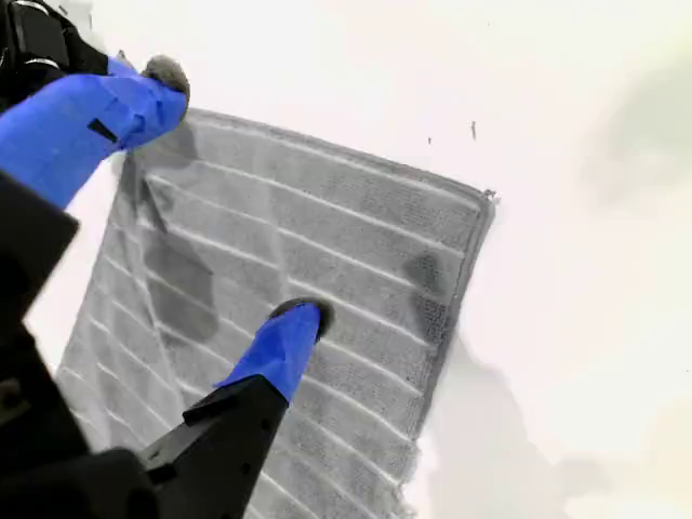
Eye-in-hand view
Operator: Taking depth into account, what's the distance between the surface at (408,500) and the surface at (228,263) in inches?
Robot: 6.7 in
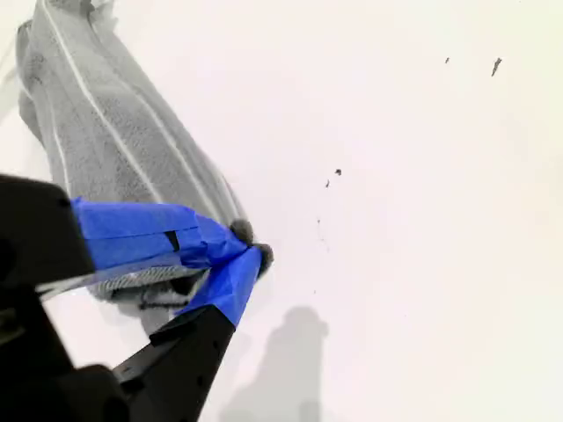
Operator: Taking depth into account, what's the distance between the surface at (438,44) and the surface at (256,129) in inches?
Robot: 4.0 in
